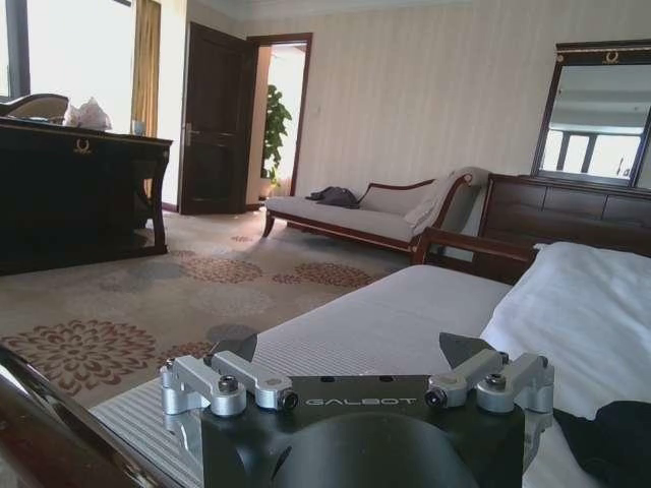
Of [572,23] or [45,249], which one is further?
[572,23]

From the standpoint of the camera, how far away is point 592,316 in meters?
0.66

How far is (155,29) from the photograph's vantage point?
4.37 m

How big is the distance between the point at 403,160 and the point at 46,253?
115.77 inches

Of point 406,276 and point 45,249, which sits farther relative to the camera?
point 45,249

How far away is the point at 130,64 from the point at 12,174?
2.85m

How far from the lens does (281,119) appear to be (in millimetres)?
5315

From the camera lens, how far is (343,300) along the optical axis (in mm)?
1129

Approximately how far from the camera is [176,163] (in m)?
4.40

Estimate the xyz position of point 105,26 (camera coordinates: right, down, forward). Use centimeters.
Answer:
(-237.4, -238.2, 424.7)

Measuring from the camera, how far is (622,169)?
292.7 centimetres

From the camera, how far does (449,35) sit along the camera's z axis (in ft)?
11.45

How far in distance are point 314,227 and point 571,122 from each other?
2192mm

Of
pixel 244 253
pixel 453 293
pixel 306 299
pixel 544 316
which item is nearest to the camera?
pixel 544 316

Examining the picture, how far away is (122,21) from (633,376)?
17.808 feet

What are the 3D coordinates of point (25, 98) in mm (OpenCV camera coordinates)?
(-2519, -1268, 3324)

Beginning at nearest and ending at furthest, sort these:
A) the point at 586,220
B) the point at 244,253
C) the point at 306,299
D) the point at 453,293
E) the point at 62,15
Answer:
the point at 453,293
the point at 306,299
the point at 586,220
the point at 244,253
the point at 62,15

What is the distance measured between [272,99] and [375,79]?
1.88 m

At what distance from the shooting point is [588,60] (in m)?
2.93

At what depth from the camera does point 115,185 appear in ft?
9.35

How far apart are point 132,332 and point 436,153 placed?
2952 millimetres

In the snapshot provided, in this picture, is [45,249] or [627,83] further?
[627,83]

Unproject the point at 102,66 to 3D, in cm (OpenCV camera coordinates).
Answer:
(-244.3, -198.7, 431.2)
